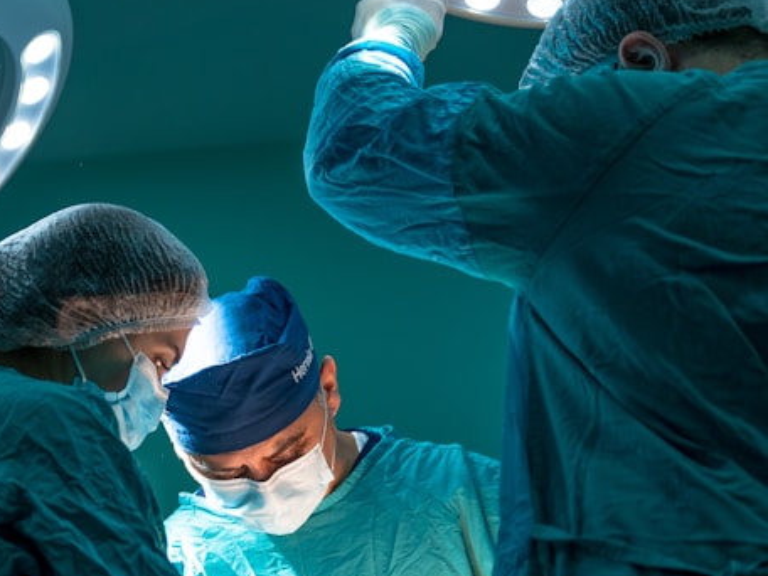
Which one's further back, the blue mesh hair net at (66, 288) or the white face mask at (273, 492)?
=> The white face mask
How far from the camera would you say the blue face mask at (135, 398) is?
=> 211.9 cm
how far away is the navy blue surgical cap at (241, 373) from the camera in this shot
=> 246.9 cm
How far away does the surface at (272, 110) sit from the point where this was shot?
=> 302.4 cm
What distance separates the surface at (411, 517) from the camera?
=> 252.4 cm
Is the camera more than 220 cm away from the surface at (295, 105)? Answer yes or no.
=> Yes
